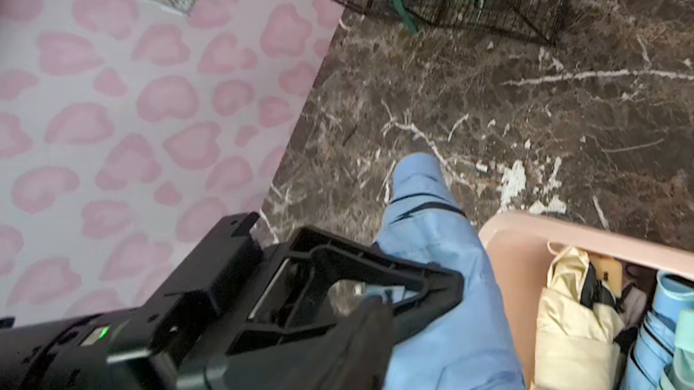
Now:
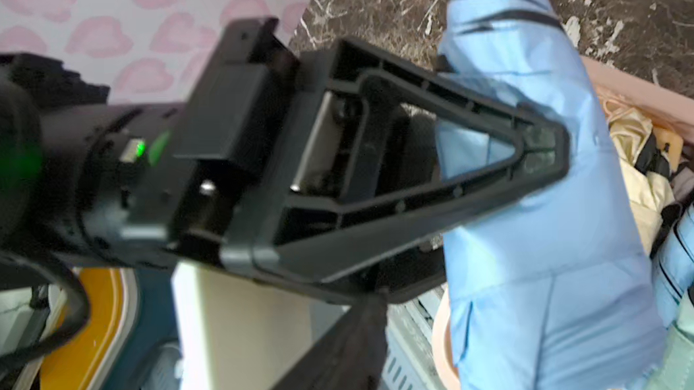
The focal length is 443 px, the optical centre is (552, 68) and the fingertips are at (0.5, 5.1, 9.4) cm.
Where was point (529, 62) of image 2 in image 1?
[437, 235]
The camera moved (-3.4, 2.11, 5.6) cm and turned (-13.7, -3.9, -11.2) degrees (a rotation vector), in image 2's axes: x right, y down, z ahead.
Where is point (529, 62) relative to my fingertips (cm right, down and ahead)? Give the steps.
Same point in image 1: (437, 235)
Lens distortion: small
Without the rotation = (437, 235) rotated by (13.7, 3.9, 11.2) degrees = (456, 100)
Shift in x = 456 - 529 = -73 px
Pixels from centre = 456 - 552 = -96 px
Depth = (focal length * move right - pixels from centre * move ahead) / shift = (443 * (-3.4) - (-96) * 5.6) / (-73) = (-1506.2 - (-537.6)) / (-73) = -968.6 / (-73) = 13.3 cm
Right of the camera = (x - centre x) * depth / focal length = (529 - 552) * 13.3 / 443 = -0.7 cm
Down from the camera = (y - centre y) * depth / focal length = (62 - 68) * 13.3 / 443 = -0.2 cm
Offset = (right, down, depth) - fingertips = (-0.7, -0.2, 13.3) - (0.5, 5.1, 9.4) = (-1.2, -5.3, 3.9) cm
Would closing now pinch that exact spot? no
